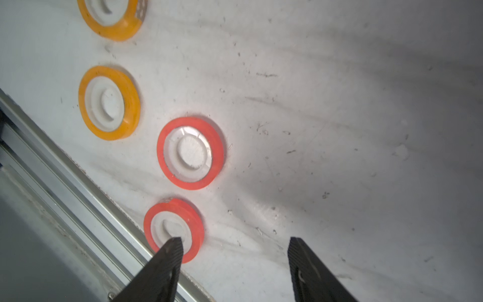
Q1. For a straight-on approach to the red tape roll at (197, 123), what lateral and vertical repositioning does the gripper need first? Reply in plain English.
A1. 2.9 cm to the left and 5.1 cm up, roughly.

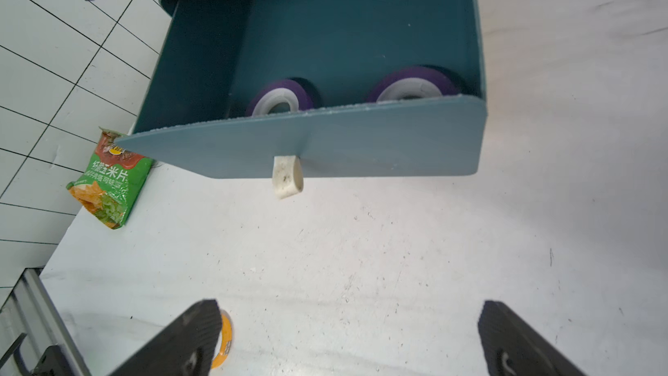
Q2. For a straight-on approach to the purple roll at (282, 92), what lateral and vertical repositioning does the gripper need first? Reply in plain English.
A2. 4.5 cm to the left and 4.6 cm up, roughly.

